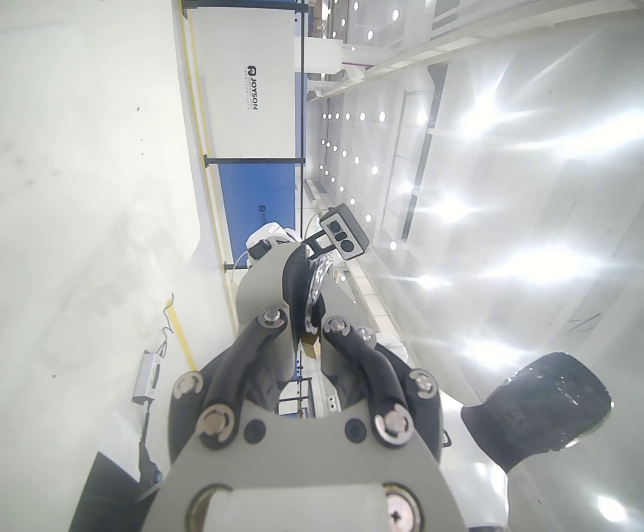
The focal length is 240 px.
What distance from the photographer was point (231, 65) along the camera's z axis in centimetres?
231.3

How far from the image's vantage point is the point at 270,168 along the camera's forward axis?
2962 mm

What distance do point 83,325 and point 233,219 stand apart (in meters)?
3.286

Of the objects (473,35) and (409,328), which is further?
(409,328)

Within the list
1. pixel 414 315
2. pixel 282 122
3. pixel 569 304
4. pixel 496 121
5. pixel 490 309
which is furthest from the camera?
pixel 414 315

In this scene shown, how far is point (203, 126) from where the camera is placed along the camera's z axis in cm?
262.1

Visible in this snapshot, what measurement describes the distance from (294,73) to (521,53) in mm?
3334

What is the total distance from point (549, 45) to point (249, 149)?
4.135 meters

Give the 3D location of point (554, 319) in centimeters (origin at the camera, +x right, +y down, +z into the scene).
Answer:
(356.9, 79.6, 332.7)

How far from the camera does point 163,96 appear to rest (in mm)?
425

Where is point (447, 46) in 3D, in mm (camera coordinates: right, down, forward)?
(2168, -3536, 3615)

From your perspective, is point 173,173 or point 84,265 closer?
point 84,265

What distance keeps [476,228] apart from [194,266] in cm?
445.3

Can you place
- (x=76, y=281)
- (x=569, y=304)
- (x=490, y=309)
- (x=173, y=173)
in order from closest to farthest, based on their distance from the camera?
(x=76, y=281)
(x=173, y=173)
(x=569, y=304)
(x=490, y=309)

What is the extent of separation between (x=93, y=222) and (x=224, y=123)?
2.903 m

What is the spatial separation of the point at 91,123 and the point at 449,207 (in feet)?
17.004

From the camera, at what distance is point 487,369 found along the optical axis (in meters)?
4.313

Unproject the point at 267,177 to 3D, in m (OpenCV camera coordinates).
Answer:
(-0.572, -1.111, 3.023)

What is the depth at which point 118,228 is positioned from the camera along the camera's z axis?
30.2cm

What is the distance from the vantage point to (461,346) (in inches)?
185.98

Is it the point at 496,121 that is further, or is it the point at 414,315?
the point at 414,315

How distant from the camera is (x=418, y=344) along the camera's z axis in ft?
18.199

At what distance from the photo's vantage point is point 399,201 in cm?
551.2
